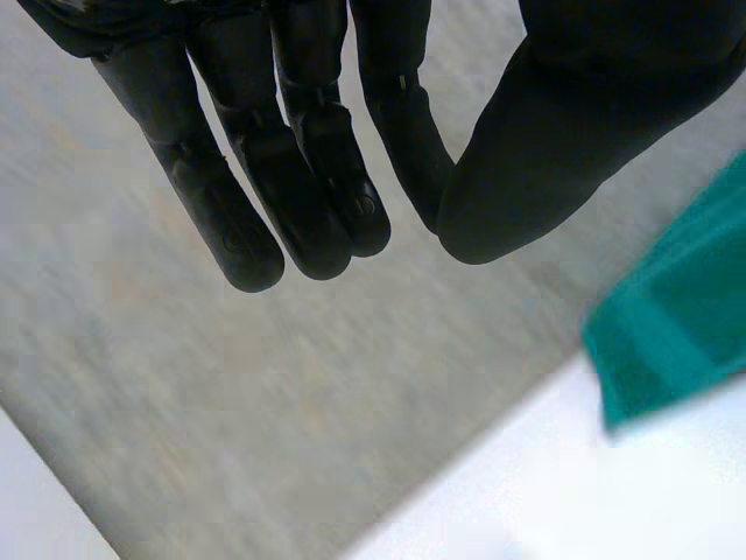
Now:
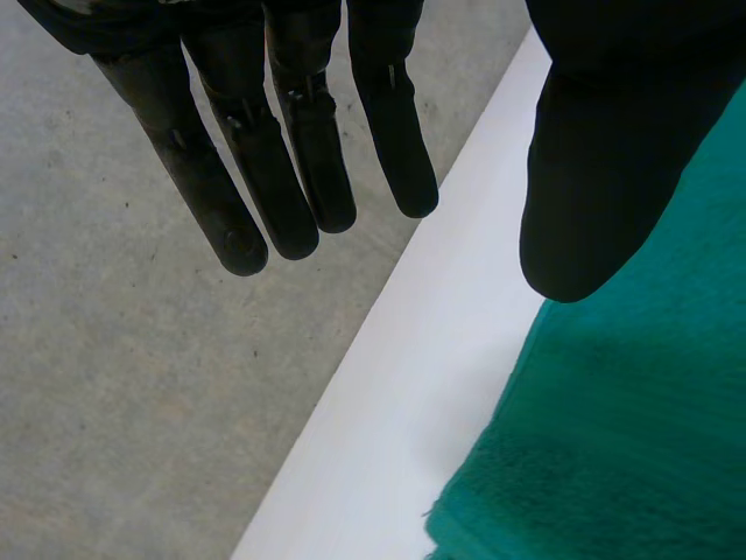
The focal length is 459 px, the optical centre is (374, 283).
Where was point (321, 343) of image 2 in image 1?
[473, 415]
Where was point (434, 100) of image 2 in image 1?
[671, 211]
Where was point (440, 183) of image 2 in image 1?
hidden
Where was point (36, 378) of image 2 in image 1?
[224, 349]
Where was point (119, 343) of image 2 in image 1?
[298, 345]
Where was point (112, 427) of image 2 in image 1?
[265, 418]
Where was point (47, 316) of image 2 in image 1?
[252, 299]
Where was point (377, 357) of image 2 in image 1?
[540, 462]
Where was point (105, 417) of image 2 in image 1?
[263, 406]
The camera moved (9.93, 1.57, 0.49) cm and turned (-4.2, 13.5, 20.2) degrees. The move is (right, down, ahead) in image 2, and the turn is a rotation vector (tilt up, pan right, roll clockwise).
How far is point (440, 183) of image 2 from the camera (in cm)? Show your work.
Match in image 1: hidden, so can't triangulate
Depth ≈ 66.3 cm
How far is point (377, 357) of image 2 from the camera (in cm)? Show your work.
Match in image 1: (540, 462)
Lens distortion: small
With the camera's turn undone = (540, 462) rotated by (4.2, -13.5, -20.2) degrees = (466, 371)
Disparity in x = 466 − 377 = 89 px
Pixels from centre = 466 − 374 = 92 px
Depth = (focal length × move right − pixels from centre × move ahead) / disparity = (459 × 9.93 − 92 × 0.49) / 89 = (4557.87 − 45.08) / 89 = 4512.79 / 89 = 50.7 cm
